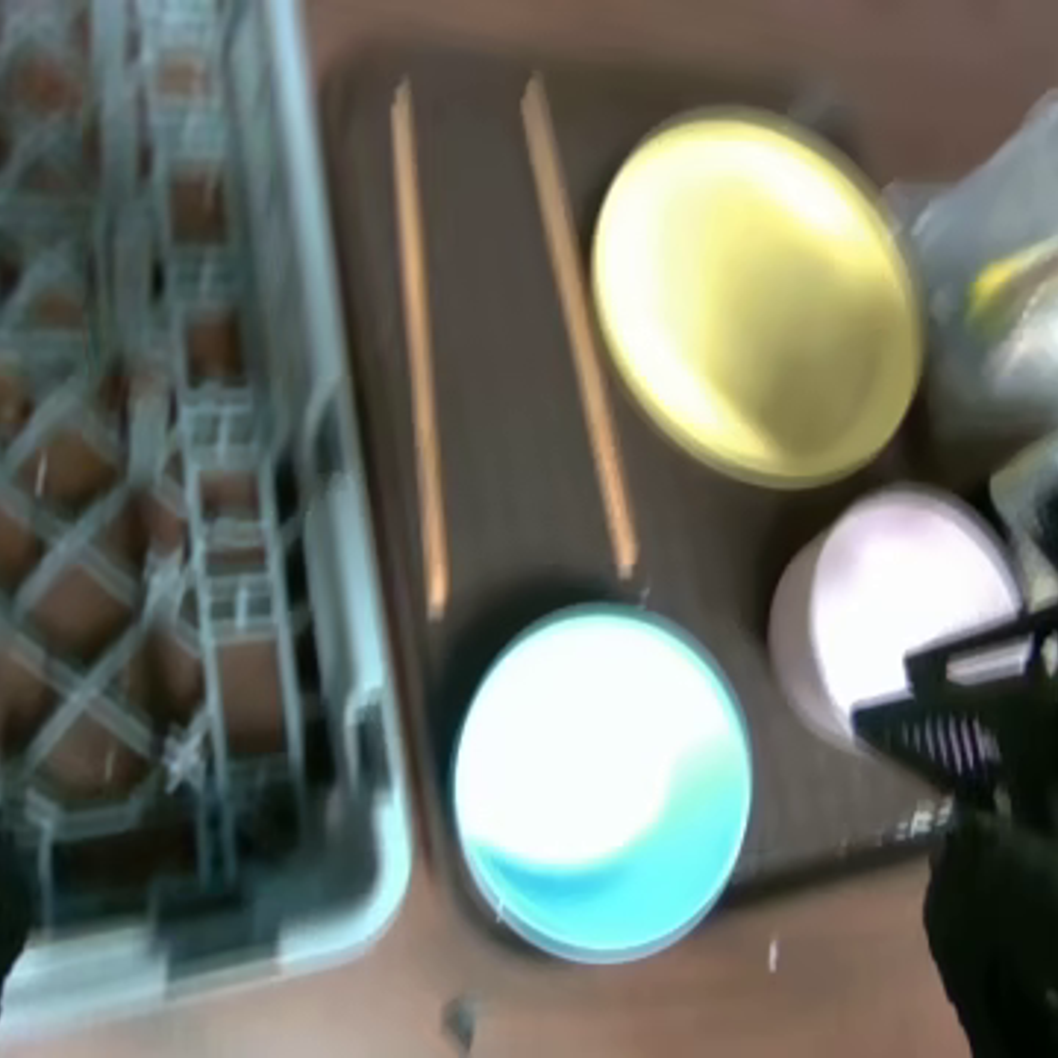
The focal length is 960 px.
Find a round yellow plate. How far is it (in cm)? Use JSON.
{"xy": [756, 292], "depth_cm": 48.2}
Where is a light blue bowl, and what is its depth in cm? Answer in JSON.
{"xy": [606, 759], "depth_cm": 39.4}
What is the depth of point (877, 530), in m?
0.431
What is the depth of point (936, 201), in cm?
51.6
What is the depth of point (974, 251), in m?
0.497
